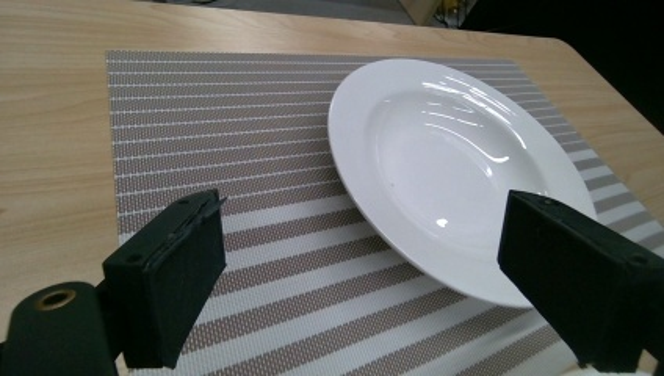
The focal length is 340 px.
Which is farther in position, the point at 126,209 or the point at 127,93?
the point at 127,93

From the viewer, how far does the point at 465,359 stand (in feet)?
0.648

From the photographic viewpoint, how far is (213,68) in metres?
0.270

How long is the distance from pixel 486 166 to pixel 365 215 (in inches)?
6.16

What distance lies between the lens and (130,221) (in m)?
0.184

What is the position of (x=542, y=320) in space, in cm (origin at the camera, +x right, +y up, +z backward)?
(14.3, -9.0, -22.9)

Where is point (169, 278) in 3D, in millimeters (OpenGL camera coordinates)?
(-33, -18, -69)

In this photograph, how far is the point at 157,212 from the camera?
19.0cm

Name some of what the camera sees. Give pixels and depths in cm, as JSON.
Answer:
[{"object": "placemat", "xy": [235, 124], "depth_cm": 24.4}]

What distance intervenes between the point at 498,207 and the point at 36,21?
0.373 metres

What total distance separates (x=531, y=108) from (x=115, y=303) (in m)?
0.434

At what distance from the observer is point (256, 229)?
20.4cm

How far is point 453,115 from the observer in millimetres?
295

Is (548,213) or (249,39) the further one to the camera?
(249,39)

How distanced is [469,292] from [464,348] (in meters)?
0.046

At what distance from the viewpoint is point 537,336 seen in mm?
221

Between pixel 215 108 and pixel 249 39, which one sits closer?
pixel 215 108

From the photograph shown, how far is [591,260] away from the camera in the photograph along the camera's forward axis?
6.9 cm
